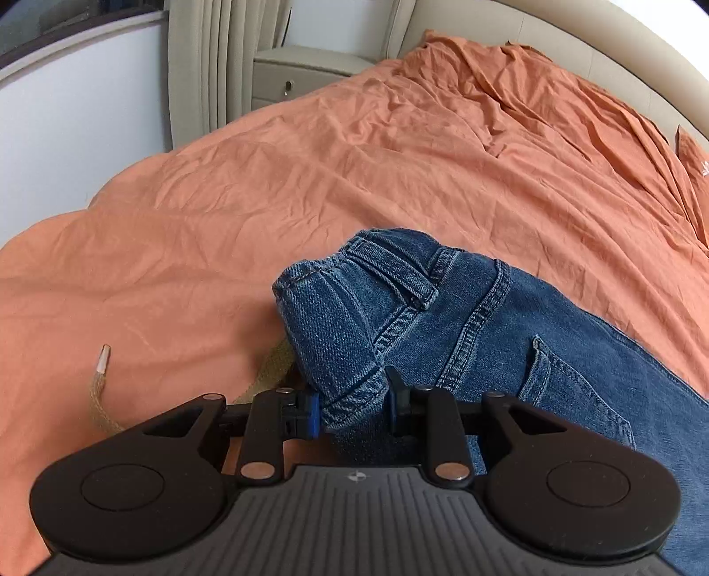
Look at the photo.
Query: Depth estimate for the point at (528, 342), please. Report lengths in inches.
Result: 6.9 inches
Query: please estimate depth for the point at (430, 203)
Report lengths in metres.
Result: 0.274 metres
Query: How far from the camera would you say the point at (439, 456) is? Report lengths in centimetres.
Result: 6.7 centimetres
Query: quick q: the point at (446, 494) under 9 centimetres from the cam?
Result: Yes
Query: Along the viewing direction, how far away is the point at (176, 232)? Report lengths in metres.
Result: 0.191 metres
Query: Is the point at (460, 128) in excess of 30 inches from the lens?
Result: No
